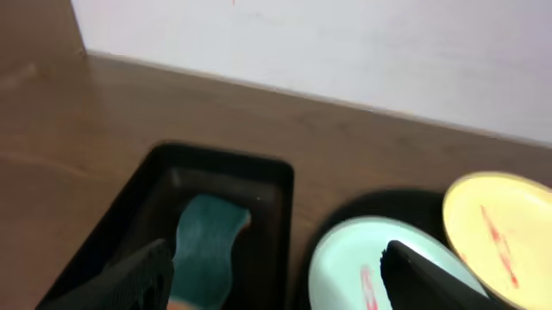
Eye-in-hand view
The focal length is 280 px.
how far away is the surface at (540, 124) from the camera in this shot 56.9cm.
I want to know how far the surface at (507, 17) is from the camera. 46.6cm.
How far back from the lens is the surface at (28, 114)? 44.4cm.
